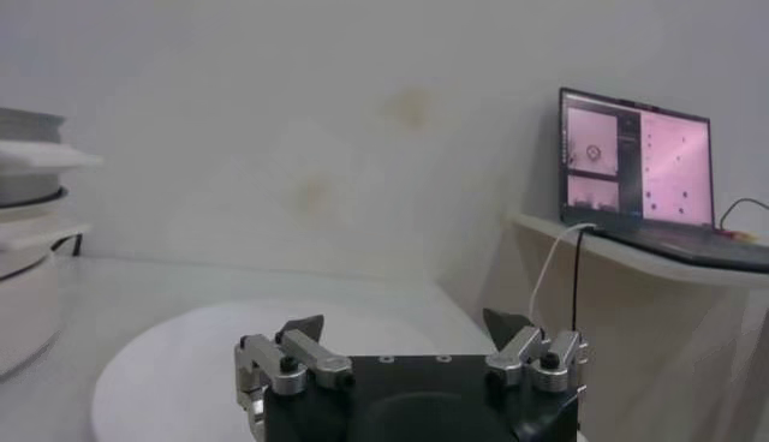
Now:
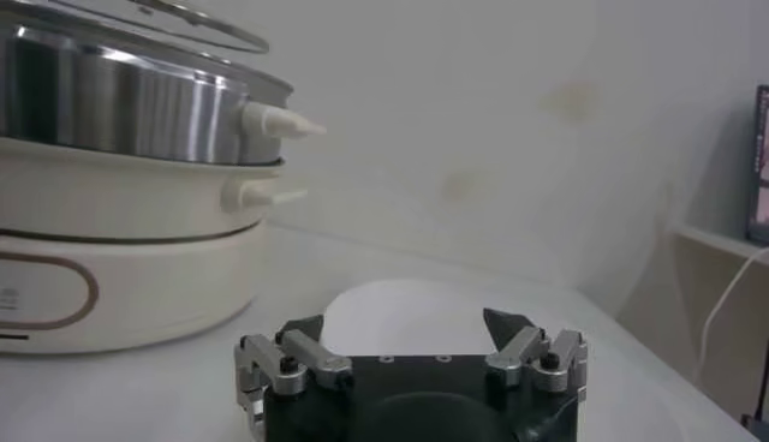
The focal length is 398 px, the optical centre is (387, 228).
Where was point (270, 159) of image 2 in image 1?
[36, 196]
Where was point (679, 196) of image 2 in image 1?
[512, 188]
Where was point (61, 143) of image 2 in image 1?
out of view
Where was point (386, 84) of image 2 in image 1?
[220, 101]
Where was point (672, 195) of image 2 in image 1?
[506, 187]
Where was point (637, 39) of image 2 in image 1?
[456, 49]
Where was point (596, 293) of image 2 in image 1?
[454, 284]
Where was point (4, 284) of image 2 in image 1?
out of view
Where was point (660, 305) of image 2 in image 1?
[510, 287]
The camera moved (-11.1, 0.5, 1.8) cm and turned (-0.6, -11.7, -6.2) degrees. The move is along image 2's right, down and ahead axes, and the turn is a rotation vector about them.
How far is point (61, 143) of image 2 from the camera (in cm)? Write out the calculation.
Same point in image 1: out of view, so can't triangulate
Estimated depth: about 23.8 cm
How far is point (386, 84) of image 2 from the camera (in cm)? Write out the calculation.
Same point in image 1: (220, 101)
Lens distortion: small
With the camera's turn undone = (220, 101) rotated by (0.6, 11.7, 6.2) degrees = (322, 92)
Shift in x = 322 - 386 = -64 px
Pixels from centre = 322 - 387 = -65 px
Depth = (focal length * move right - pixels from centre * move ahead) / shift = (398 * (-11.1) - (-65) * 1.8) / (-64) = (-4417.8 - (-117)) / (-64) = -4300.8 / (-64) = 67.2 cm
